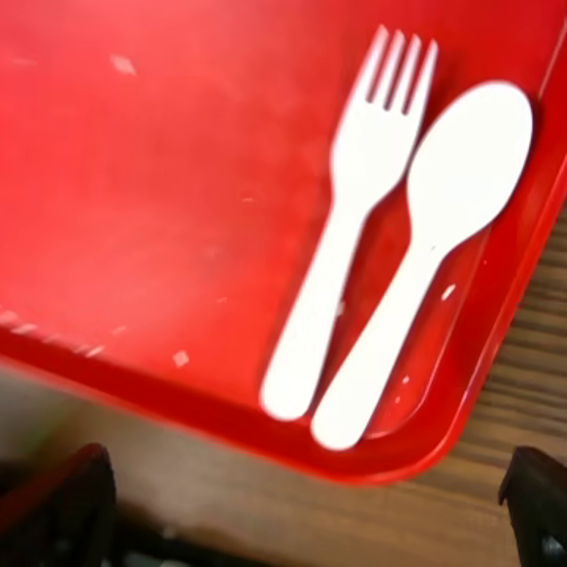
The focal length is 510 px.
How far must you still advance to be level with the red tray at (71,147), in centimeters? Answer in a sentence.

The axial distance from the jaws to the red tray at (71,147) is 13.8 cm.

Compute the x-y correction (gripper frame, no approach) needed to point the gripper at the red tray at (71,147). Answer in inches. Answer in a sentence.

The sideways and vertical offset from the gripper's axis to the red tray at (71,147) is 3.8 in to the left and 1.4 in up.

